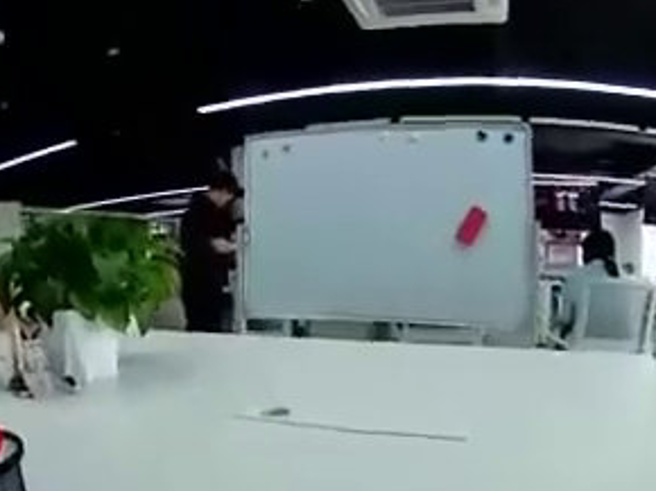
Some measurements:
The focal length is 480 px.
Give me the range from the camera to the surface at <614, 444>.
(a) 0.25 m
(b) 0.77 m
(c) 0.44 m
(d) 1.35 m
(c)
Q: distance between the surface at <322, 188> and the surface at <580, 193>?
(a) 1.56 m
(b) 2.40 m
(b)
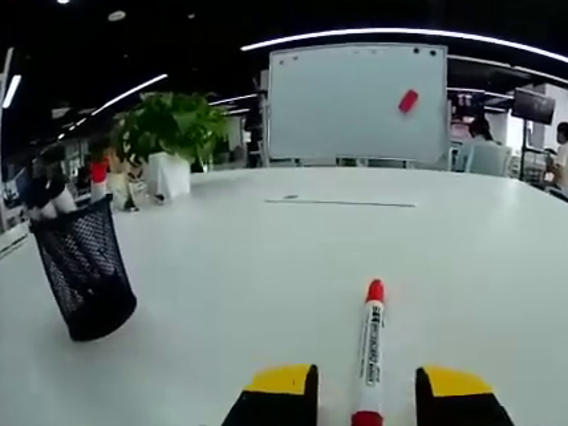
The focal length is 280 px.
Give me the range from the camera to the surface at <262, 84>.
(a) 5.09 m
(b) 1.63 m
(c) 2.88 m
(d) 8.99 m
(a)
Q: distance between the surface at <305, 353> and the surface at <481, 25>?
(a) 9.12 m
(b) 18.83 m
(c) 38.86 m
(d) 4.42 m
(d)
